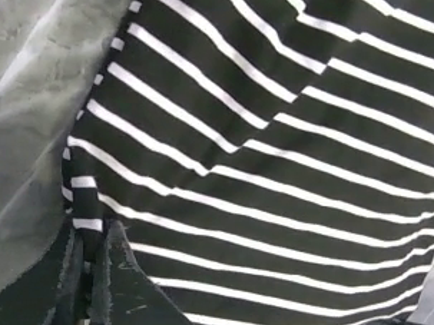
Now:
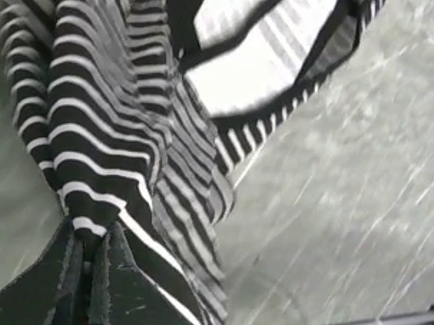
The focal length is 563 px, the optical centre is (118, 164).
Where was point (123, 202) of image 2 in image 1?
moved
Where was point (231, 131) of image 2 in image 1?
out of view
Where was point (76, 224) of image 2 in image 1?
on the gripper
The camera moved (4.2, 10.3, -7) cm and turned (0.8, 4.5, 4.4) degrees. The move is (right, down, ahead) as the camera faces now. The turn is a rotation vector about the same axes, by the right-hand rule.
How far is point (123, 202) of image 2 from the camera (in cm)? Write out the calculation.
Match in image 1: it moved, so can't triangulate
Estimated depth ≈ 15.0 cm
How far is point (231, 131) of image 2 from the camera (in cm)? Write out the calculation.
Match in image 1: out of view, so can't triangulate
Estimated depth ≈ 32.2 cm
